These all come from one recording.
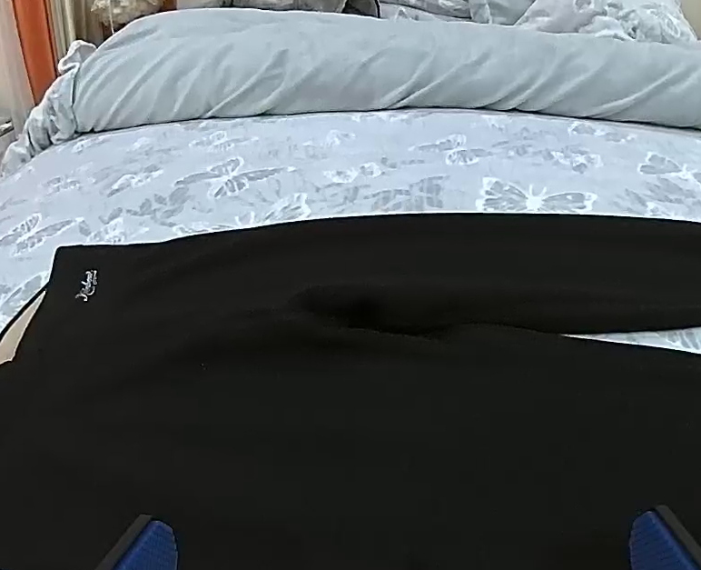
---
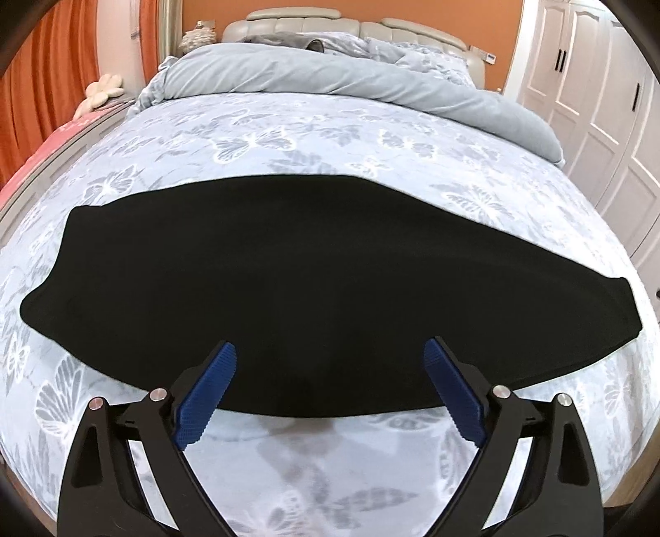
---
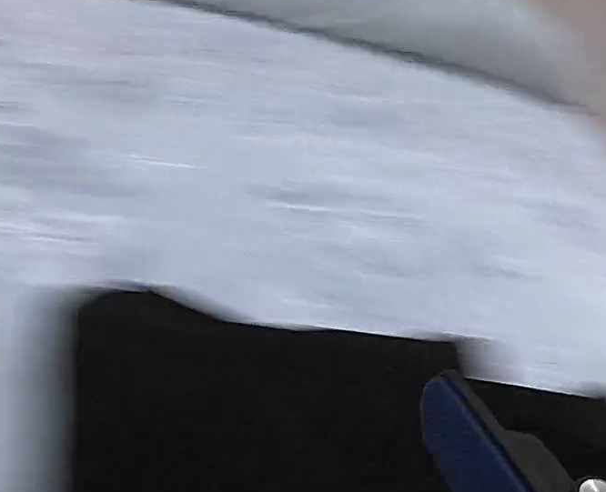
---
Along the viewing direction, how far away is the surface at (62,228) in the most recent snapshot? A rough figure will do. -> It's roughly 385 mm from the lens.
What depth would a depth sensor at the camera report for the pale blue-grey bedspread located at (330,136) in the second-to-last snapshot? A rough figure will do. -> Close to 423 mm.
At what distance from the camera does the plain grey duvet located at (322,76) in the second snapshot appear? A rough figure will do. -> 665 mm.
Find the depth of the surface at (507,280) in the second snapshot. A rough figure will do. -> Maybe 221 mm.
